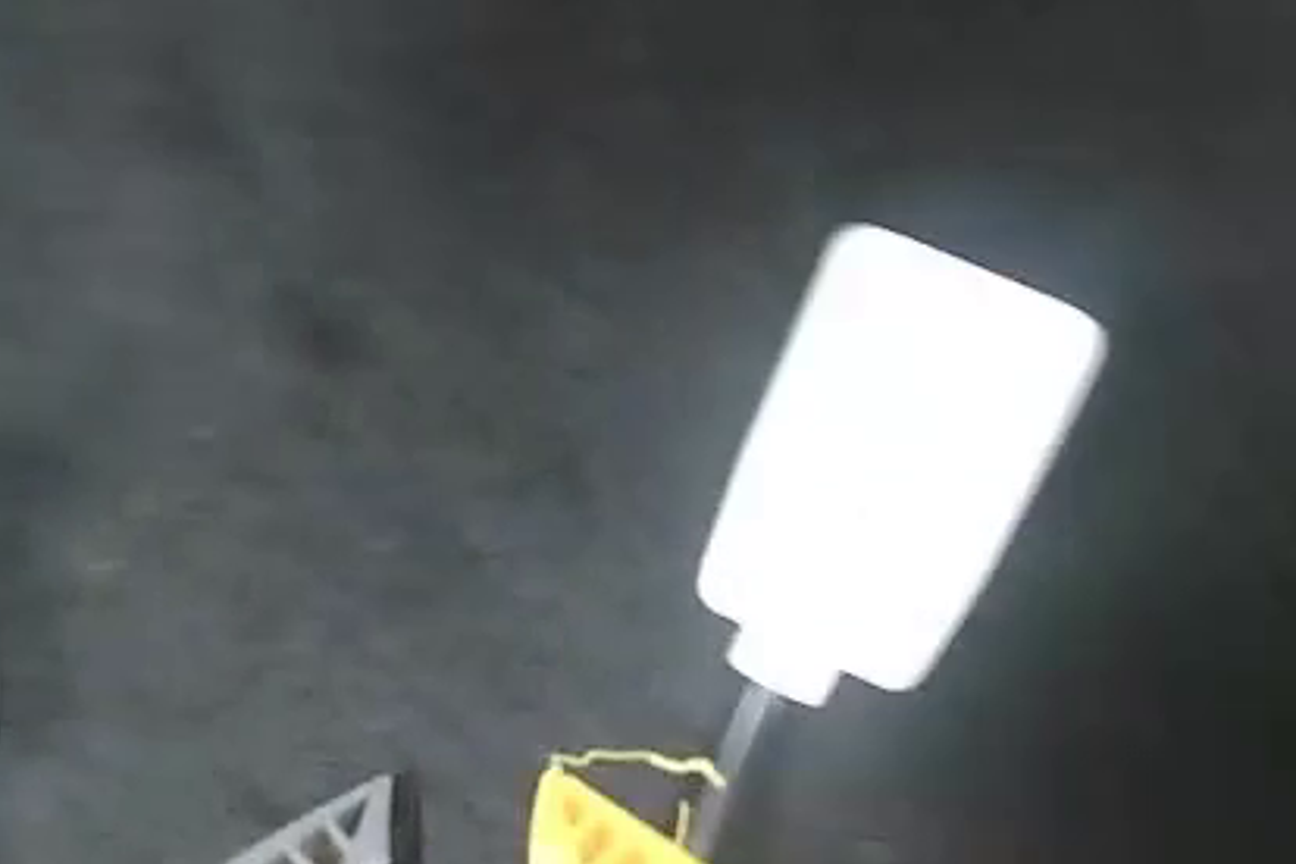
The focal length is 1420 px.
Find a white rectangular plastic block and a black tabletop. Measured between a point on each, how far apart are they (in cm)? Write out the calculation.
White rectangular plastic block: pixel (900, 464), depth ~ 17.7 cm
Black tabletop: pixel (295, 151), depth ~ 18.5 cm
Gap in the image plane ~ 8.7 cm
Depth gap = 18.5 - 17.7 = 0.8 cm
Total distance = sqrt(gap in the image plane**2 + depth gap**2) = sqrt(8.7**2 + 0.8**2) = 8.7 cm
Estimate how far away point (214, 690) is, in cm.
20.6
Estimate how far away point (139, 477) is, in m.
0.199
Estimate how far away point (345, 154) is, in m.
0.185
